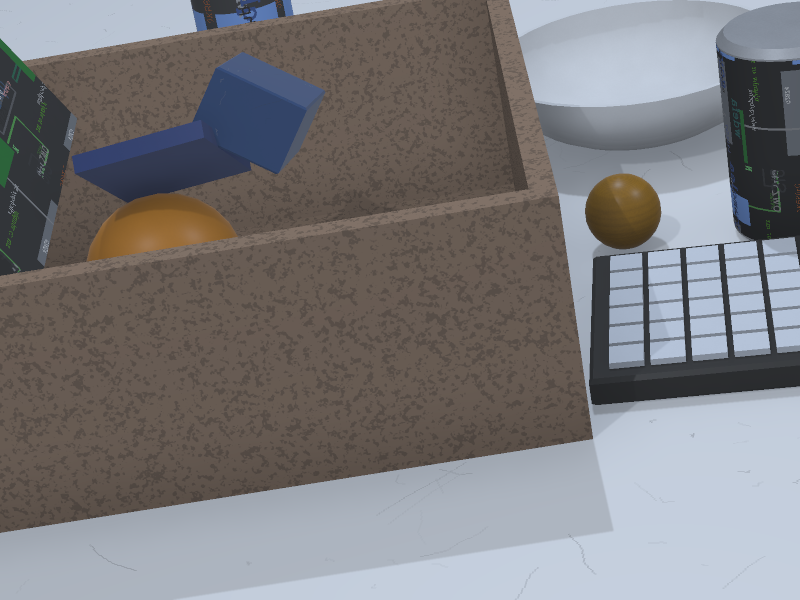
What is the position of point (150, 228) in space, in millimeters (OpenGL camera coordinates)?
(-123, 35, -994)

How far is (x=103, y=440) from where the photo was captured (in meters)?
0.895

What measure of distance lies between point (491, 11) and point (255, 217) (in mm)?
192

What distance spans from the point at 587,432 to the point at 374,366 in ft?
0.331

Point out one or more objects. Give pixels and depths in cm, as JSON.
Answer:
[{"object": "ball", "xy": [623, 211], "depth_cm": 104.2}, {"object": "bowl", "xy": [628, 71], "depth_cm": 126.3}]

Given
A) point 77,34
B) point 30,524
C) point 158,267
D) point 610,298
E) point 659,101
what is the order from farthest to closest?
point 77,34 > point 659,101 > point 610,298 > point 30,524 > point 158,267

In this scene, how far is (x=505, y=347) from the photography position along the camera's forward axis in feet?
2.888

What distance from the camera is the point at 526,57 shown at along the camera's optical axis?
1249 millimetres

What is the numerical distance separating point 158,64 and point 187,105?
29 millimetres

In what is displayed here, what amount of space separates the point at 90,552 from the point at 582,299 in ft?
0.946

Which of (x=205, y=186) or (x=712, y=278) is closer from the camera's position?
(x=712, y=278)

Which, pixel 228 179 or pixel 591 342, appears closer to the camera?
pixel 591 342

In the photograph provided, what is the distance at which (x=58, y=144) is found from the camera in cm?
105.4

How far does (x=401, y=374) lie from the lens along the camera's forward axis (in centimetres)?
88.5

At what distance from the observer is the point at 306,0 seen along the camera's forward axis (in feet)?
5.043

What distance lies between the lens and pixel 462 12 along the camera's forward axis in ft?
3.652

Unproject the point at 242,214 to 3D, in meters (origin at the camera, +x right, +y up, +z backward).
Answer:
(-0.091, 0.049, -1.163)

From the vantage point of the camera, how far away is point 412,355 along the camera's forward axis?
2.889ft
